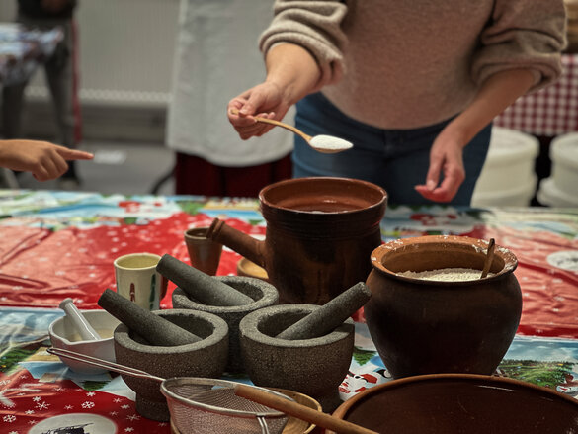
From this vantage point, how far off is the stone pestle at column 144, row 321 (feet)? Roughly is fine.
4 feet

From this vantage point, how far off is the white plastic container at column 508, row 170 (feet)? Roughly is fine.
10 feet

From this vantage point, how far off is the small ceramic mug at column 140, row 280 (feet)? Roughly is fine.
5 feet

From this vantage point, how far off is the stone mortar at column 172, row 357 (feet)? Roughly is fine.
4 feet

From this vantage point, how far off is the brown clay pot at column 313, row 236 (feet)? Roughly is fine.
5 feet

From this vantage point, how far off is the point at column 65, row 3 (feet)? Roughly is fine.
13 feet

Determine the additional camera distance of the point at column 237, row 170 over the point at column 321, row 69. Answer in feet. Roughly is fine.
4 feet

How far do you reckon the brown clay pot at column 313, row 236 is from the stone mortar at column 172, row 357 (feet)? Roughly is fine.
1 foot

